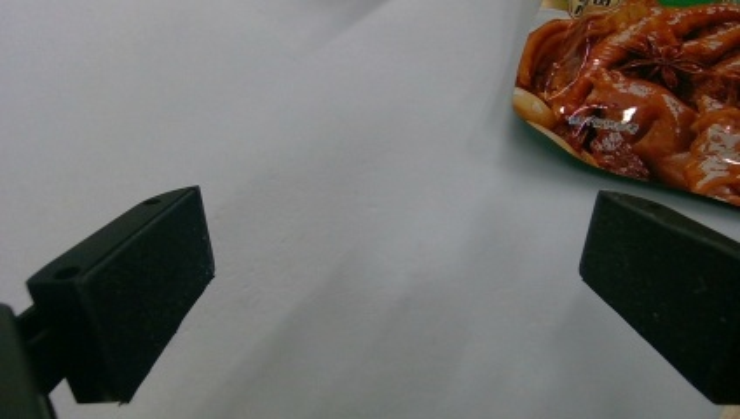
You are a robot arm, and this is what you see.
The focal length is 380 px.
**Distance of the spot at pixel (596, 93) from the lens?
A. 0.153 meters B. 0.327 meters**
A

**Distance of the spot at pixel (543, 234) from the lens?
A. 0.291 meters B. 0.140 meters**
B

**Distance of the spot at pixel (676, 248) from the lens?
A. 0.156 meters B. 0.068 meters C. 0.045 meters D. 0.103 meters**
B

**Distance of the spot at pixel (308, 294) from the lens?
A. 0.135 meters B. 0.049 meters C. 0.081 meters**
A

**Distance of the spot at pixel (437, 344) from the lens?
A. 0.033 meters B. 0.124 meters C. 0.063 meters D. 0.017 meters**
B

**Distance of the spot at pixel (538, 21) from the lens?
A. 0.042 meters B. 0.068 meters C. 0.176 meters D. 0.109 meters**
C

